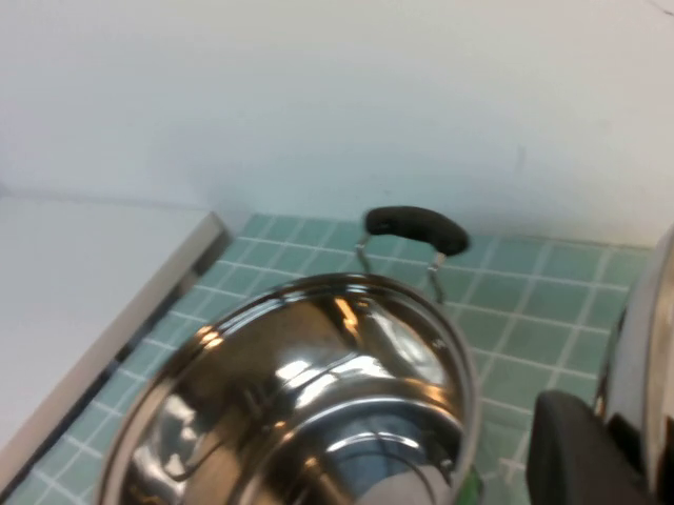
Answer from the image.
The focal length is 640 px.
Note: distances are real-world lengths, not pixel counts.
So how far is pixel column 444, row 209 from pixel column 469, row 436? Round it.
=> 33 centimeters or so.
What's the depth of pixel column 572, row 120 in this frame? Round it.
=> That's 45 centimeters.
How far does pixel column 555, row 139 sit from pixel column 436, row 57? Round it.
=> Approximately 11 centimeters.
